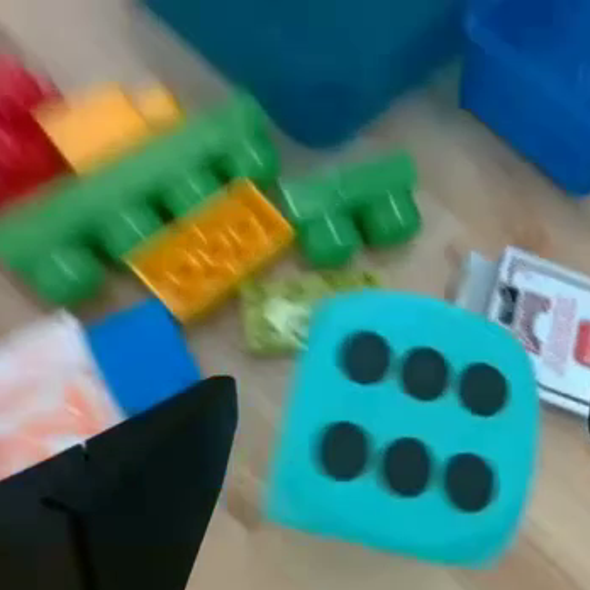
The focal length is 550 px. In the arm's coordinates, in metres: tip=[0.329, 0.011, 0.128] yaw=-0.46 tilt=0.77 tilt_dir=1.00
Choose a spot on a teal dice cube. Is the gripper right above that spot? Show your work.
Teal dice cube: at (406, 424)
Going straight down, the gripper lands at: (378, 449)
Offset right in the image ≈ 0.009 m
Offset up in the image ≈ 0.008 m
Image right, in the arm's axes = (cos(yaw), sin(yaw)) = (cos(-0.46), sin(-0.46)) = (0.896, -0.444)
Image up, in the arm's axes = (-sin(yaw), cos(yaw)) = (0.444, 0.896)
Move = offset right * image right + offset up * image up = 0.009 * (0.896, -0.444) + 0.008 * (0.444, 0.896) = (0.012, 0.003) m
New position = tip + move = (0.329, 0.011) + (0.012, 0.003) = (0.341, 0.014) m
Length of the move = sqrt(0.012^2 + 0.003^2) = 0.012 m
Lined up (within 0.02 m)? 0.012 < 0.02, so yes
